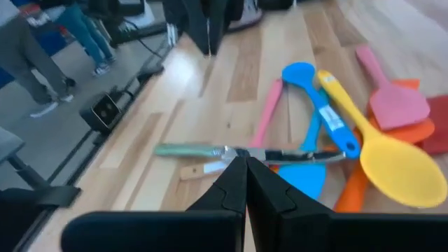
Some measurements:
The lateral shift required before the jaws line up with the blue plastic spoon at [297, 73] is 0.089 metres to the right.
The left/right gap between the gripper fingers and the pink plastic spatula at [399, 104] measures 0.148 metres to the right.
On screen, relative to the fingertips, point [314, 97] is higher.
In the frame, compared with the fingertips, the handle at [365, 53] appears higher.
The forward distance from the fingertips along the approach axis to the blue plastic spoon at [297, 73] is 0.225 metres.
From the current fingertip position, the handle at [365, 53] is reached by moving 0.186 metres to the right, 0.043 metres up and 0.240 metres forward.
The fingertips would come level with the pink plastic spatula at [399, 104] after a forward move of 0.106 metres.
